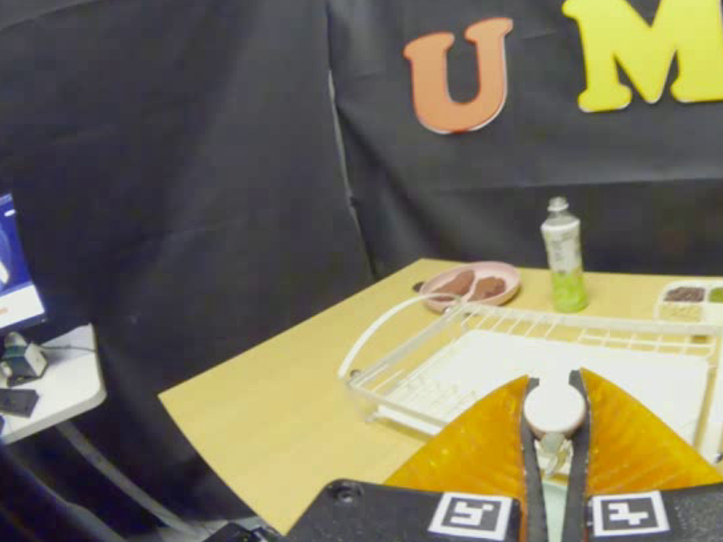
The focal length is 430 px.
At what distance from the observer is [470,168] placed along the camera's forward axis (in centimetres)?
95.9

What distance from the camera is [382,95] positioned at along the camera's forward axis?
3.414 ft

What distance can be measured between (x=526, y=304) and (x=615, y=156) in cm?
38.4

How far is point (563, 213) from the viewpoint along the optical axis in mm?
604

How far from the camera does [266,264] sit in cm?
112.4

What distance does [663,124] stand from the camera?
0.60m

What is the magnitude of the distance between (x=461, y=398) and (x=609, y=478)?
440mm

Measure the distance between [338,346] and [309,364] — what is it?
70 mm

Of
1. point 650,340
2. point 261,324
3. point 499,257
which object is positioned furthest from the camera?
point 261,324

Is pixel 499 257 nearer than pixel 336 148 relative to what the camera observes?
Yes

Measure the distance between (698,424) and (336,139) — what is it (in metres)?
1.12

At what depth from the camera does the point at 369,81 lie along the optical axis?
41.13 inches

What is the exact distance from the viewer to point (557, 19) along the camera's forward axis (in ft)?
2.20

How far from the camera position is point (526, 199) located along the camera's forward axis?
88.3 cm

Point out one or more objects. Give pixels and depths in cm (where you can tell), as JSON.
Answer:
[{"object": "small white divided dish", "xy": [706, 300], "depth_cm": 51.0}, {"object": "green bottle", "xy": [565, 256], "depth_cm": 61.4}, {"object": "wooden table", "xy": [280, 418], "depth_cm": 54.6}, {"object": "white spoon", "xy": [553, 412]}, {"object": "white wire dish rack", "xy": [440, 346]}]

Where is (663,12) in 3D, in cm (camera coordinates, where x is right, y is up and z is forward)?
(51.0, 56.2, 50.8)

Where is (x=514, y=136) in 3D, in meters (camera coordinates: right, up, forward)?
(0.322, 0.337, 0.848)

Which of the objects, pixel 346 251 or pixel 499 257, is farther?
pixel 346 251
